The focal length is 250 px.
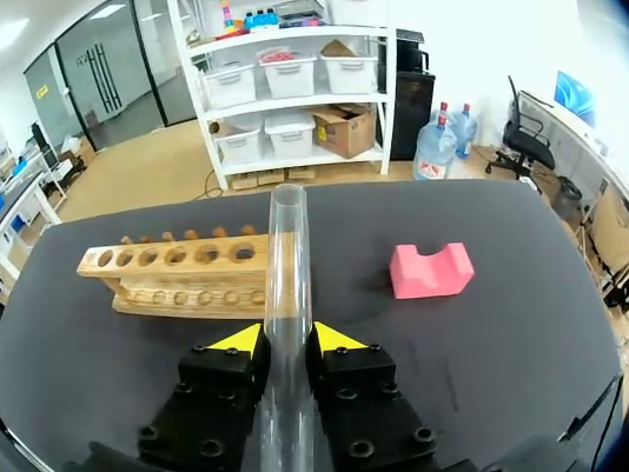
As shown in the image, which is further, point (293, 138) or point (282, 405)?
point (293, 138)

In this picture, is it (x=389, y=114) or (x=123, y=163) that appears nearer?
(x=389, y=114)

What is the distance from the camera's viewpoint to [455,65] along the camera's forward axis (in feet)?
4.729

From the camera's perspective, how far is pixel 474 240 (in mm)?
293

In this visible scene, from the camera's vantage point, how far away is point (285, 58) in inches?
41.17

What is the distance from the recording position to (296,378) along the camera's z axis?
9.3 cm

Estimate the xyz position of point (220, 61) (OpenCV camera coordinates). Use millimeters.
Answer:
(-644, -1258, 1371)

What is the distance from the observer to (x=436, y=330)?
0.712 feet

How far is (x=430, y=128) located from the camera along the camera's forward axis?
1.383 metres

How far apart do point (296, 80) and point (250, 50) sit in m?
0.593

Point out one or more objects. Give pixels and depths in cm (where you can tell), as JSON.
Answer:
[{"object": "wooden rack", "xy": [184, 272], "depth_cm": 17.5}, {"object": "clear test tube", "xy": [285, 245]}, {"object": "pink notched block", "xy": [430, 270], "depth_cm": 23.5}]

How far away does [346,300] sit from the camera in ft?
0.810

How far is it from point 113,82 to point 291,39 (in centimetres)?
285.1

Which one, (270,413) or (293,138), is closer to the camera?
(270,413)

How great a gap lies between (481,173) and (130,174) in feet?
10.915

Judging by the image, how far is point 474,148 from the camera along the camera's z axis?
1.952 meters

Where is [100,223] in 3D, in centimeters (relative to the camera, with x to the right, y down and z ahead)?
(-40.6, -2.5, 34.6)

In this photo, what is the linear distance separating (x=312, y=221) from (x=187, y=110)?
340.1 cm
